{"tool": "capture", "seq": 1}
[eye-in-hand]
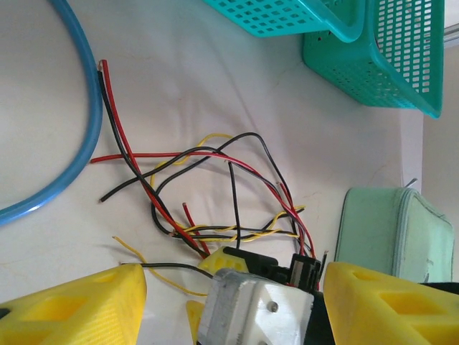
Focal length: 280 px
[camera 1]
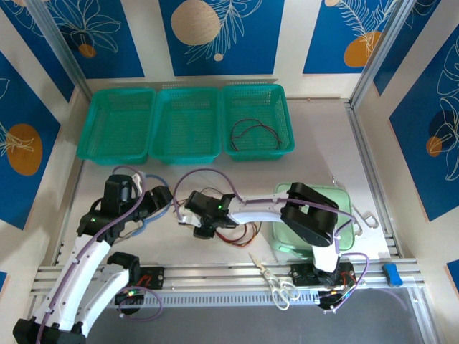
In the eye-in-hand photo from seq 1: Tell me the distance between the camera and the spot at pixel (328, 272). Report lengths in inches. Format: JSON {"result_in": 3.6}
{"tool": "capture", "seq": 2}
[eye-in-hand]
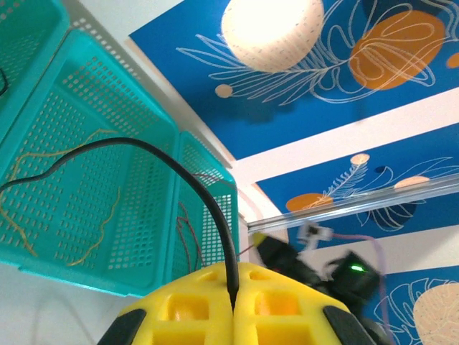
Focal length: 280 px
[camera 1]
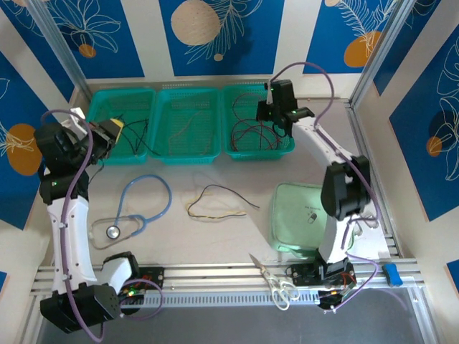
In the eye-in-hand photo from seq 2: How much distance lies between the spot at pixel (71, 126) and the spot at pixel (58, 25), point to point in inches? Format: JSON {"result_in": 6.3}
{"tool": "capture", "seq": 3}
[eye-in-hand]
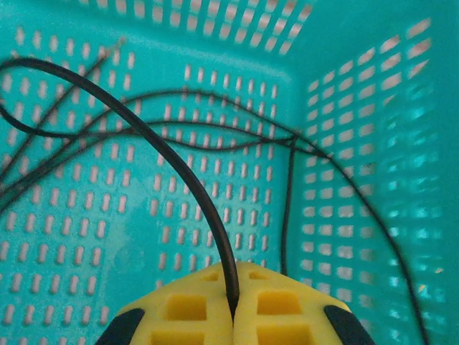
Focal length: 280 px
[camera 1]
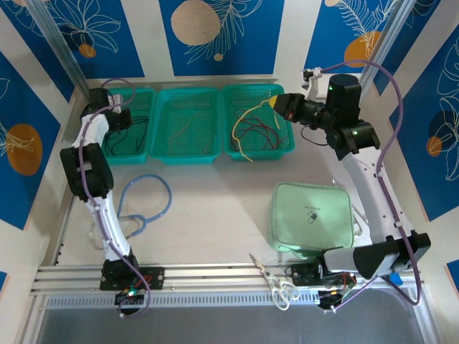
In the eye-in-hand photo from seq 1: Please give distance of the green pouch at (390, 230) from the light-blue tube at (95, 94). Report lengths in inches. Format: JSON {"result_in": 15.0}
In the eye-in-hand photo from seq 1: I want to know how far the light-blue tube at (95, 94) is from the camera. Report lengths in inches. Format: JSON {"result_in": 8.0}
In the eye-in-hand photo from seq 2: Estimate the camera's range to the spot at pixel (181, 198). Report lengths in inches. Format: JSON {"result_in": 28.2}
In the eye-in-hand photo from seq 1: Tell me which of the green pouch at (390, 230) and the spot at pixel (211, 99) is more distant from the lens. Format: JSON {"result": "green pouch at (390, 230)"}
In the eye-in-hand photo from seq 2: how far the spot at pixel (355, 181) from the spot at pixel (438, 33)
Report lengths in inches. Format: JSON {"result_in": 18.7}
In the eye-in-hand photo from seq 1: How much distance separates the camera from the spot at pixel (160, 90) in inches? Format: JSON {"result_in": 9.5}
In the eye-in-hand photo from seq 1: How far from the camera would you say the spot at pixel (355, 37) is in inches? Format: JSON {"result_in": 10.0}
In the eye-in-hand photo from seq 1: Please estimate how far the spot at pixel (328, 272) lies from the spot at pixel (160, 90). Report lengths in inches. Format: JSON {"result_in": 8.1}
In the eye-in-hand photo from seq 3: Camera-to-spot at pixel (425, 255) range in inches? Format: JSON {"result_in": 4.4}
